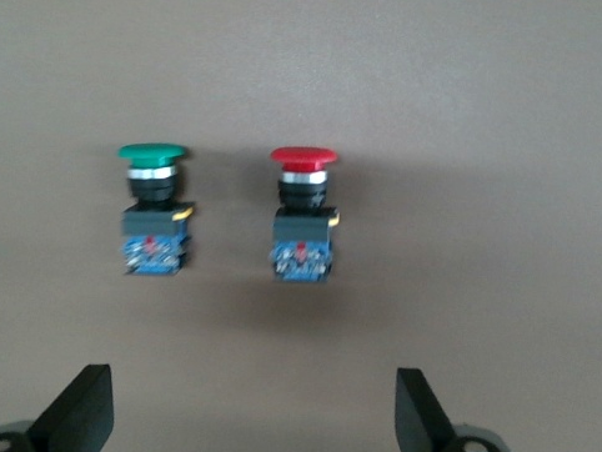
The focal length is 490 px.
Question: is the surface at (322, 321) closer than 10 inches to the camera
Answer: No.

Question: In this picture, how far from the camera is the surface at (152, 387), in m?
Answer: 0.342 meters, roughly.

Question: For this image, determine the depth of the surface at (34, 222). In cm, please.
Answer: 32.2 centimeters from the camera.

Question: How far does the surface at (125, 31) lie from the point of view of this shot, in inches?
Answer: Somewhere near 11.5 inches.

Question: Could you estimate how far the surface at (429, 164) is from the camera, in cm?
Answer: That's 29.8 centimeters.

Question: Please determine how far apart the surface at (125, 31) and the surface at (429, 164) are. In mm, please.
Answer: Just about 206 millimeters.

